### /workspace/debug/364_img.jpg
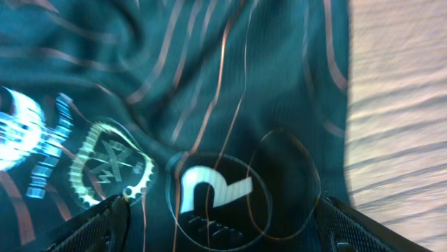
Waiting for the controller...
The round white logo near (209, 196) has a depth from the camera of 4 in.
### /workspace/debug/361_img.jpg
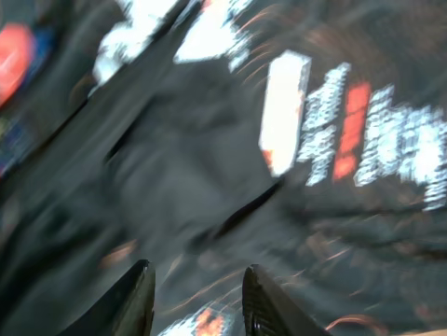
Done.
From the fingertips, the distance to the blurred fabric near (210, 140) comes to 5 in.
